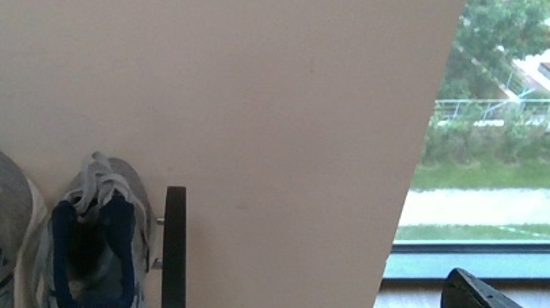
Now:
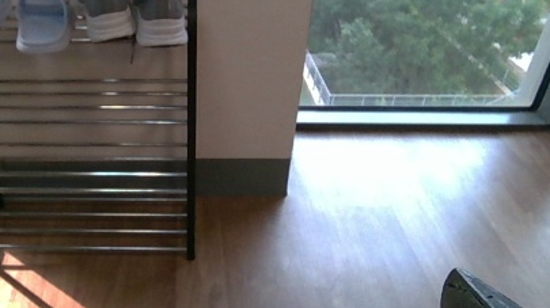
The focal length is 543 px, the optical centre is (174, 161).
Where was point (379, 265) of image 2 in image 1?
hidden
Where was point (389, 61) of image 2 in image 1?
hidden
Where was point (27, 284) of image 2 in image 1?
hidden
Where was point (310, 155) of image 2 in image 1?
hidden
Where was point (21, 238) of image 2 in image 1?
hidden
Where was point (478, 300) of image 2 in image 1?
on the gripper
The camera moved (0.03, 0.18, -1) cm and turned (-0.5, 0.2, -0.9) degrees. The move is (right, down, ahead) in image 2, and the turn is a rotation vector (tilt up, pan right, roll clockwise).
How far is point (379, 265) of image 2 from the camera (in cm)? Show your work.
Match in image 1: hidden, so can't triangulate
Estimated depth ≈ 117.2 cm
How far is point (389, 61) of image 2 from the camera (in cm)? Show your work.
Match in image 1: hidden, so can't triangulate
Estimated depth ≈ 164.1 cm
